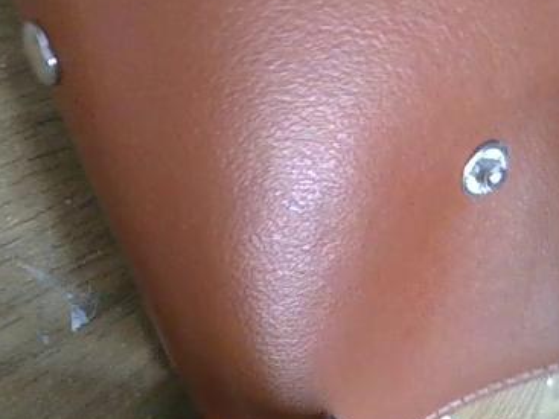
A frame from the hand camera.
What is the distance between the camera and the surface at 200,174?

2.8 in

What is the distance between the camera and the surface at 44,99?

3.0 in

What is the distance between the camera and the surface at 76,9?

2.6 in

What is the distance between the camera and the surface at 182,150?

2.8 in

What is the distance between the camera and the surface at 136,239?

3.0 in

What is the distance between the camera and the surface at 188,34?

2.6 in

